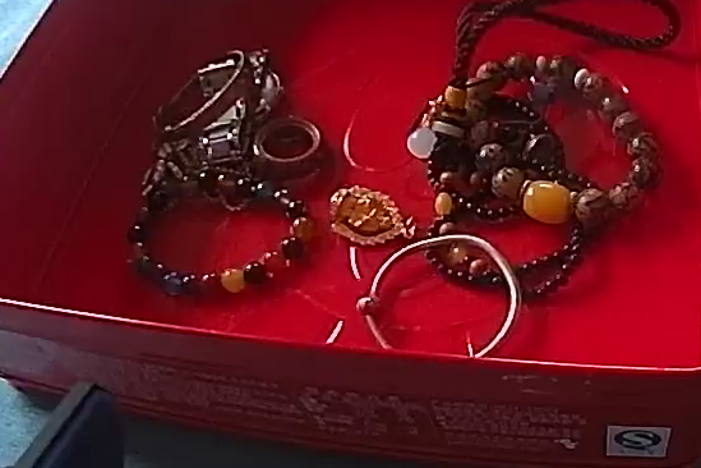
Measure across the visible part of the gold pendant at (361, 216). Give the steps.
Actual size ≈ 3.2 cm
Endpoints: (330, 206), (415, 234)
Apparent size = √((415 − 330)² + (234 − 206)²) = 89 px
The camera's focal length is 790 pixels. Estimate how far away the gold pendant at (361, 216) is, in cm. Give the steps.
Depth = focal length × actual size ÷ apparent size = 790 × 3.2 ÷ 89 = 28.4 cm
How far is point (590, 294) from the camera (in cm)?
23.9
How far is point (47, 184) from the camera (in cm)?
28.5
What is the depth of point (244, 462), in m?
0.22
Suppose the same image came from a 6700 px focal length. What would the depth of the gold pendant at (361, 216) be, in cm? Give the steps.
Depth = focal length × actual size ÷ apparent size = 6700 × 3.2 ÷ 89 = 240.9 cm
